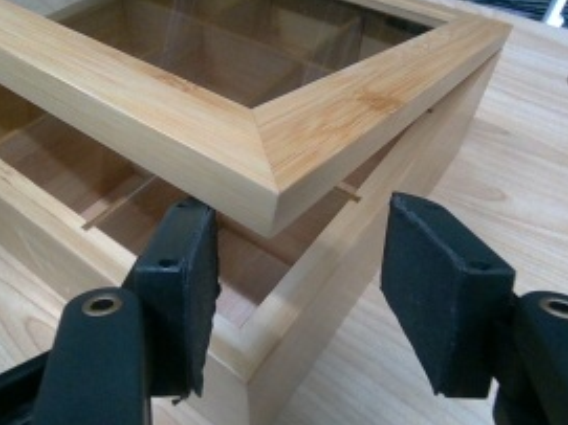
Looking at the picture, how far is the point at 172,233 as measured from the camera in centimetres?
8.0

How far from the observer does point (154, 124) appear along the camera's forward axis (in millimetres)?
90

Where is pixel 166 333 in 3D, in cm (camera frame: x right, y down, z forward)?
(-1.9, 1.9, 7.1)

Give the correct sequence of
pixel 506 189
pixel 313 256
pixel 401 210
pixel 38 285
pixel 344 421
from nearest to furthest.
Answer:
pixel 401 210 < pixel 313 256 < pixel 344 421 < pixel 38 285 < pixel 506 189

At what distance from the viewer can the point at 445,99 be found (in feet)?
0.719

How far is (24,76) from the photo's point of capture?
0.375 feet

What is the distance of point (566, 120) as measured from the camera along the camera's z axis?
1.096 ft

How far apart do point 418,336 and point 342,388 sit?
0.123 metres

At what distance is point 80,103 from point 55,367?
6.7cm

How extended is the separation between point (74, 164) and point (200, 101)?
15.3 centimetres

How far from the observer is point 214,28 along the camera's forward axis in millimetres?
255

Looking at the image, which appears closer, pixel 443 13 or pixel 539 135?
pixel 443 13

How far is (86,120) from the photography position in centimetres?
10.4

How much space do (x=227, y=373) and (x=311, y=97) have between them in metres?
0.081

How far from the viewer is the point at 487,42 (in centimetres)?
21.3

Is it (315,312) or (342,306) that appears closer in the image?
(315,312)

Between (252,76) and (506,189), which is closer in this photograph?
(252,76)

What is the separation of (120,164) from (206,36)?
0.089 metres

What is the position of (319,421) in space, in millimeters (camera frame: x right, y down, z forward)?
(14, 87, 189)

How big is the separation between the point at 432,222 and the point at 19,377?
0.073 metres

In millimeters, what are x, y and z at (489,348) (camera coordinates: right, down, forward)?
(33, 22, 76)

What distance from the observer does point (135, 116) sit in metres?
0.092

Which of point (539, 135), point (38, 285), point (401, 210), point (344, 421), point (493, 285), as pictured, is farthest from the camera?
point (539, 135)
